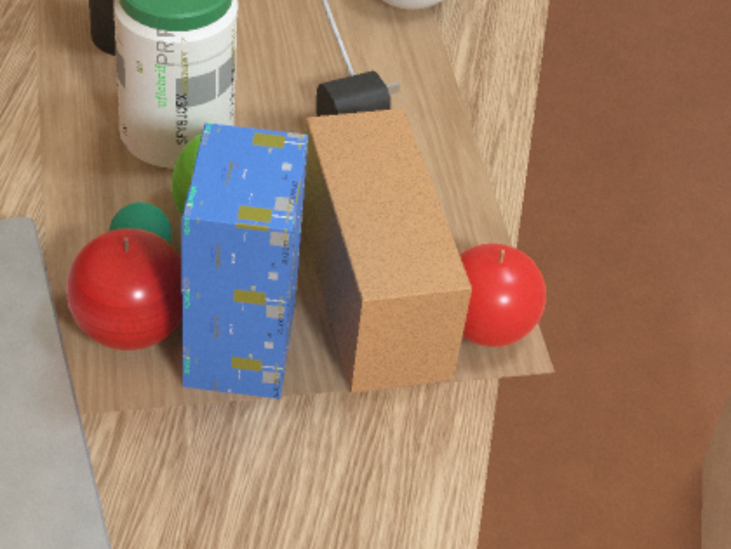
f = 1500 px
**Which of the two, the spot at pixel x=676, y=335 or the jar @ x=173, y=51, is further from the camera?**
The spot at pixel x=676, y=335.

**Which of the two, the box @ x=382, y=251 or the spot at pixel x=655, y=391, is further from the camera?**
The spot at pixel x=655, y=391.

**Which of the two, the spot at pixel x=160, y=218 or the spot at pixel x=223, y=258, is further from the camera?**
The spot at pixel x=160, y=218.

